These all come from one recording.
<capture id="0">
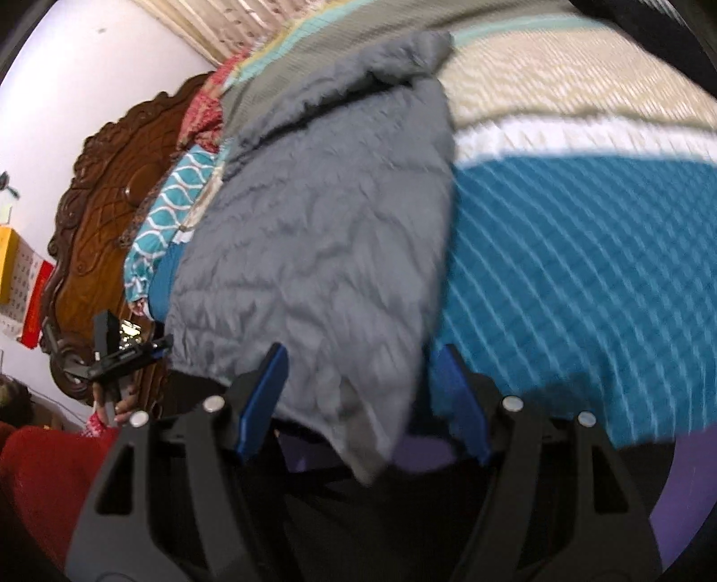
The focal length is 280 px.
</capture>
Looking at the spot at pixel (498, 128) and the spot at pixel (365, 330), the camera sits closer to the spot at pixel (365, 330).
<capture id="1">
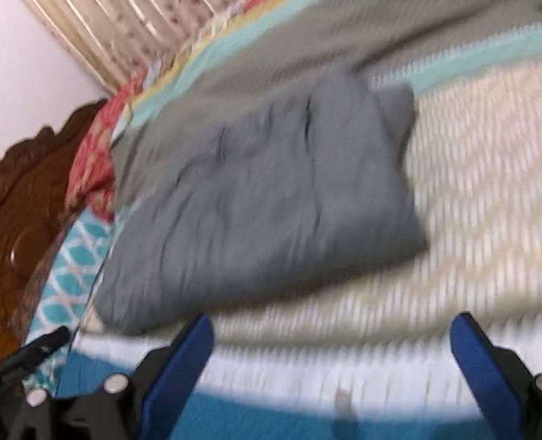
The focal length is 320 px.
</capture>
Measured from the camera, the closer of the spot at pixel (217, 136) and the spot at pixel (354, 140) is the spot at pixel (354, 140).
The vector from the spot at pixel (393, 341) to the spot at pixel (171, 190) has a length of 16 in.
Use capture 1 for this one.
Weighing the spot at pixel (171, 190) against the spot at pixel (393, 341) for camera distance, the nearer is the spot at pixel (393, 341).
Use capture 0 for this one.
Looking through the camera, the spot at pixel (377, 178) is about 8 in away.
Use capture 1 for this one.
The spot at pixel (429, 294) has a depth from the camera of 8 in.
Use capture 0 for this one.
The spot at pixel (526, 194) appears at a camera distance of 7 in.
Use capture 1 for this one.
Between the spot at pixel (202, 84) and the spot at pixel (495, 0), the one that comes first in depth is the spot at pixel (495, 0).
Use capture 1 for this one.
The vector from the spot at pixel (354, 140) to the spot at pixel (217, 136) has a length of 11 in.
